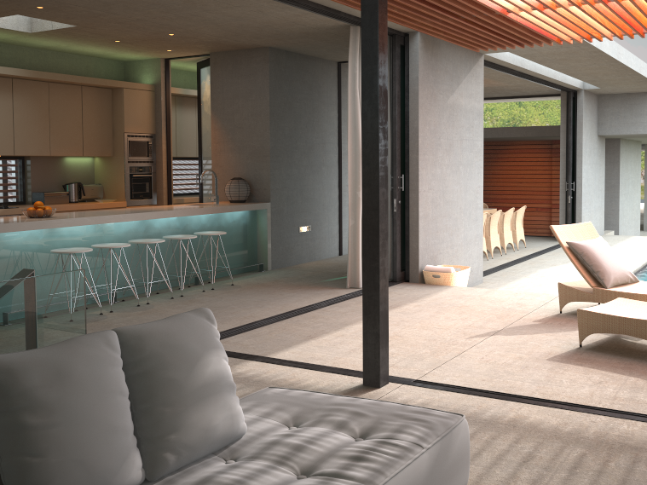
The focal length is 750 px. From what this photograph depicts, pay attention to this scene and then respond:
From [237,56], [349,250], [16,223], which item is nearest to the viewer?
[16,223]

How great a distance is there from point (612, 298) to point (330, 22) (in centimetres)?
411

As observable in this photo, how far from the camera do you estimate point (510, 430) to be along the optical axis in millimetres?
3976

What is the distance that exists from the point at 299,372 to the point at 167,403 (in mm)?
2655

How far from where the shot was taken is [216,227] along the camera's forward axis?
9.35m

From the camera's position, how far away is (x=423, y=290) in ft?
27.8

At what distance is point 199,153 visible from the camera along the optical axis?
11.3 metres

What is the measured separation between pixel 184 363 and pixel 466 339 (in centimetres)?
386

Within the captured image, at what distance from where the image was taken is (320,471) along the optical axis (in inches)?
98.3

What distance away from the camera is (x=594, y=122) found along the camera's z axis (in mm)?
16624

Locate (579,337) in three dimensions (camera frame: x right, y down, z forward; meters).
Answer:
(1.97, 0.73, 5.79)

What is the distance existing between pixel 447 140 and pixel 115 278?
4400mm

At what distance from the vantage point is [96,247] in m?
7.33

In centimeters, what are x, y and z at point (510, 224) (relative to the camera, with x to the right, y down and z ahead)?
(355, -34, 1423)

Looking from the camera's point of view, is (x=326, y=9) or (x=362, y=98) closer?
(x=362, y=98)

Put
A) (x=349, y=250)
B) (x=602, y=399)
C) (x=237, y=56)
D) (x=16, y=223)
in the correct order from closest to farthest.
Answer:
(x=602, y=399), (x=16, y=223), (x=349, y=250), (x=237, y=56)

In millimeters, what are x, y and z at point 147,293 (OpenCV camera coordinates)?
(-1930, 556, 8348)

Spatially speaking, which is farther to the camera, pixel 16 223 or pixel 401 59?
pixel 401 59

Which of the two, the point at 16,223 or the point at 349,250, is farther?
the point at 349,250

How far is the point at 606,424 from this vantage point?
13.3ft

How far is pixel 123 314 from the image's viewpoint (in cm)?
718

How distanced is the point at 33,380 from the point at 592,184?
16.2 m

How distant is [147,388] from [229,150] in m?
8.03
